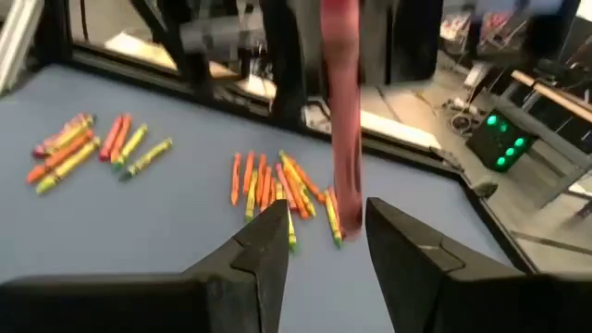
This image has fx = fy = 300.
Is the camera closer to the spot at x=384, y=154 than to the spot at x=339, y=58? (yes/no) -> no
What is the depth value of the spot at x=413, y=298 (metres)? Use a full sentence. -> Seen from the camera, the spot at x=413, y=298 lies at a depth of 0.071 m.
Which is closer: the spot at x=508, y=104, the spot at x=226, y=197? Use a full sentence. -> The nearer to the camera, of the spot at x=508, y=104 and the spot at x=226, y=197, is the spot at x=226, y=197.
